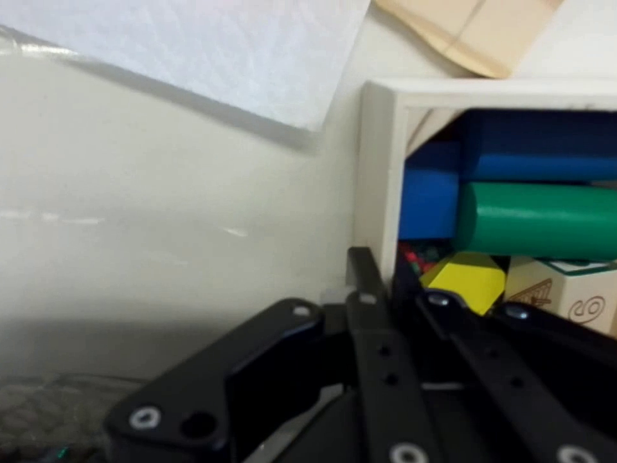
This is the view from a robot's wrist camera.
the spot at (365, 91) vs the smooth off-white bench at pixel (195, 244), which is further away
A. the smooth off-white bench at pixel (195, 244)
B. the spot at (365, 91)
A
how far away is the spot at (12, 209) from the camera in this shot
A. 29.6cm
B. 9.2cm
C. 20.0cm
D. 13.6cm
C
Depth comparison between the spot at (224, 37) and the spot at (436, 121): which is farther?
A. the spot at (224, 37)
B. the spot at (436, 121)
A
What's the camera's distance to the pale square wooden box at pixel (378, 161)?
A. 7.0cm
B. 4.7cm
C. 10.4cm
D. 15.5cm
D
Camera-to-spot at (354, 423) range?
A. 19.5cm
B. 8.5cm
C. 12.9cm
D. 29.6cm
B
What is the true 3D distance from the smooth off-white bench at pixel (195, 244) to the pale square wooden box at pixel (378, 161)?
A. 9.5cm
B. 14.5cm
A
